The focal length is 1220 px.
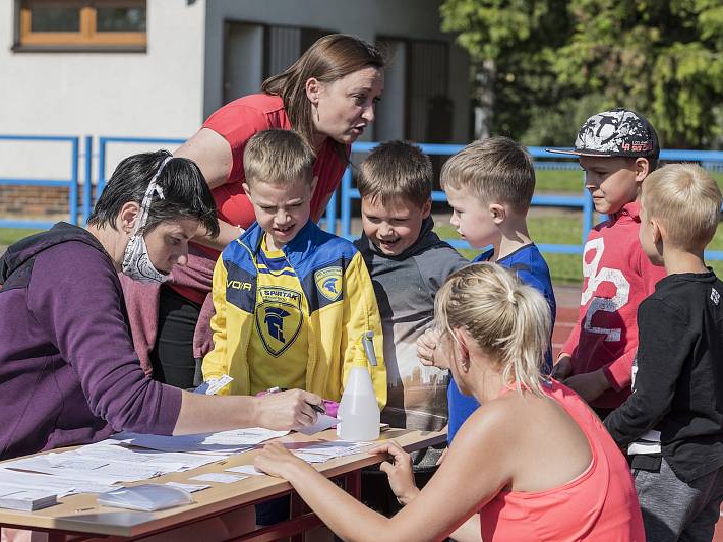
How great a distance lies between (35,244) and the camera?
3282mm

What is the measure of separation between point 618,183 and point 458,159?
596 millimetres

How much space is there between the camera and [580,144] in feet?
13.9

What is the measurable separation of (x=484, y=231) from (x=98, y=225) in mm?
1253

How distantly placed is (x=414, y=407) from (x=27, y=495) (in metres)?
1.75

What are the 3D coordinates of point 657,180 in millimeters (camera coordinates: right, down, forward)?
(866, -265, 3585)

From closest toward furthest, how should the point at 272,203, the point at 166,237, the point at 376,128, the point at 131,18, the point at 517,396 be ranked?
1. the point at 517,396
2. the point at 166,237
3. the point at 272,203
4. the point at 131,18
5. the point at 376,128

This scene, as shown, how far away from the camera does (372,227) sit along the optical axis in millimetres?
4234

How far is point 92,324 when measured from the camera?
3159mm

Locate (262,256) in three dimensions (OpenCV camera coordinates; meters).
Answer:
(-0.33, -0.05, 4.10)

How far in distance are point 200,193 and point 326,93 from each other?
1.01m

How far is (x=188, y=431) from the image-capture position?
3357 millimetres

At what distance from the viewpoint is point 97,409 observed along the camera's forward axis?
10.5ft

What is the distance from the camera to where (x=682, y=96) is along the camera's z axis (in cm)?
1982

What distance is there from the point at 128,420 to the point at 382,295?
1.28 m

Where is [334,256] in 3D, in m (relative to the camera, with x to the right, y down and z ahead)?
(-0.09, -0.05, 4.01)

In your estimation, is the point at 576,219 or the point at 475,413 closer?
the point at 475,413

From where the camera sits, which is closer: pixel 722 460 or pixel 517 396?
pixel 517 396

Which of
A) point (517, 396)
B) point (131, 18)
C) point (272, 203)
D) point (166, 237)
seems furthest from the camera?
point (131, 18)

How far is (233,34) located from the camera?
19.4 metres

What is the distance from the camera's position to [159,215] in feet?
11.0

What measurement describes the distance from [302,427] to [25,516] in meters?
1.05
